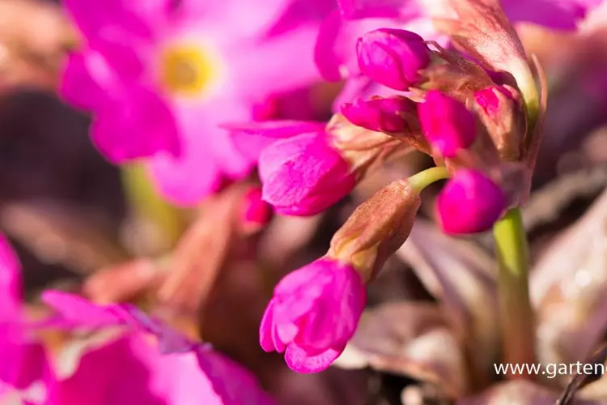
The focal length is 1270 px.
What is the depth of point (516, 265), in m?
0.102
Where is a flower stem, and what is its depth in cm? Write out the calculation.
Location: (515, 291)
Endpoints: (508, 211), (521, 377)
Apparent size = √((521 − 508)² + (377 − 211)²) = 167 px
Real size ≈ 1.4 cm
Depth = focal length × real size ÷ apparent size = 1270 × 1.4 ÷ 167 = 10.6 cm
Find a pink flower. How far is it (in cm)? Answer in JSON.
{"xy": [189, 53], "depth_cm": 13.4}
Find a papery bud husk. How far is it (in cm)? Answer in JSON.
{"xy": [376, 228], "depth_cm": 9.3}
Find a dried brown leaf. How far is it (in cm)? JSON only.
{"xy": [595, 265], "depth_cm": 11.3}
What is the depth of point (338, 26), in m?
0.101
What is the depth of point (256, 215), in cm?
10.9
